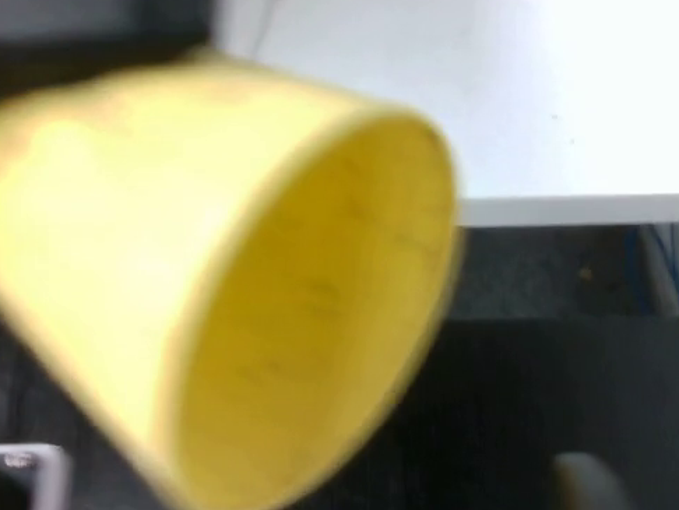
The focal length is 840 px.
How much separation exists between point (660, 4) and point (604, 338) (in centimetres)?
28.7

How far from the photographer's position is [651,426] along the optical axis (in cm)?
56.5

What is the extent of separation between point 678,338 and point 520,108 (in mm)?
206

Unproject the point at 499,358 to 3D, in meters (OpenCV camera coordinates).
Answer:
(0.113, 0.073, 0.594)

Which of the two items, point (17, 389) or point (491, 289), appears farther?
point (491, 289)

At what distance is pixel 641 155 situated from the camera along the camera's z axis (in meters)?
0.614

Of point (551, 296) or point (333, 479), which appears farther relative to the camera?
point (551, 296)

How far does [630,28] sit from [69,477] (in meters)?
0.535

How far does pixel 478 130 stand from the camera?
63.8 centimetres

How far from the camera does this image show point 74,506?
1.719 ft

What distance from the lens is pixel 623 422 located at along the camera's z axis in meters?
0.566

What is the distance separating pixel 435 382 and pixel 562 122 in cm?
21.9

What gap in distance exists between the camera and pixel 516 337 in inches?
23.79

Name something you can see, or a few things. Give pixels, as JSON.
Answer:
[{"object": "yellow cup", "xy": [215, 284]}]

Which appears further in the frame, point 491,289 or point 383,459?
point 491,289

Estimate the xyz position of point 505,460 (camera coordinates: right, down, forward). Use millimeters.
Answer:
(109, 136, 552)

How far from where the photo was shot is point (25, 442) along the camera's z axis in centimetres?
54.4

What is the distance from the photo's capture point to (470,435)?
0.562m
